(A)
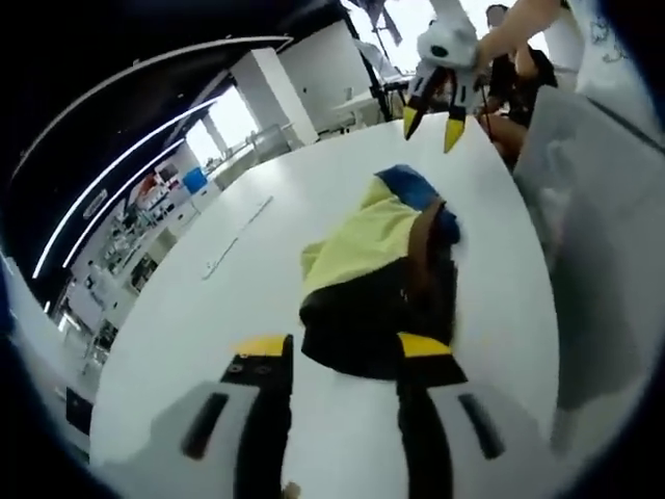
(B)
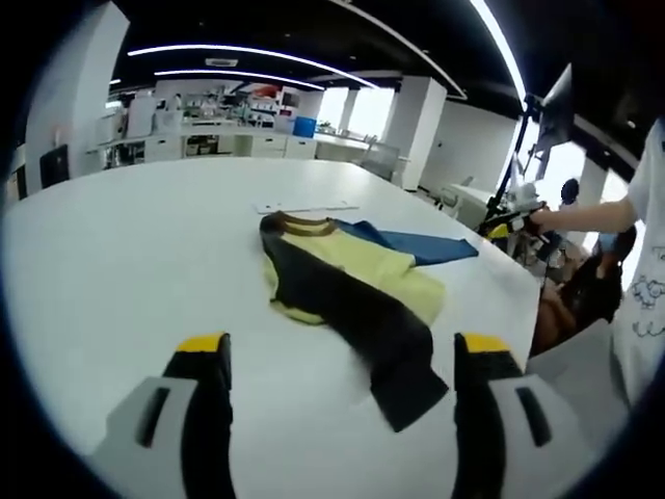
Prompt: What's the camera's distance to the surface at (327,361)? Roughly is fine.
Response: 215 millimetres

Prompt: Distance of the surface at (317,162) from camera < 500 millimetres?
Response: no

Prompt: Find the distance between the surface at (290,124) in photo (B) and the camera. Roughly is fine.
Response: 2540 millimetres

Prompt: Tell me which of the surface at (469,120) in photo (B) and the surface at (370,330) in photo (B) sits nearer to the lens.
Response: the surface at (370,330) in photo (B)

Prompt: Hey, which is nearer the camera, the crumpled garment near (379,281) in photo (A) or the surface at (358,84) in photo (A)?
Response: the crumpled garment near (379,281) in photo (A)

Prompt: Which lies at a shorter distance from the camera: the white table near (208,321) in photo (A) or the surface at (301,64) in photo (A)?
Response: the white table near (208,321) in photo (A)

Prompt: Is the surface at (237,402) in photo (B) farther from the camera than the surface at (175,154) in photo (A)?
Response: no

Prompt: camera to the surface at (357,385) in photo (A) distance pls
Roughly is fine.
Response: 164 millimetres

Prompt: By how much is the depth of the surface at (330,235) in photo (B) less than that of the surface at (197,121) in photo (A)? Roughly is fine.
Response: 4244 millimetres

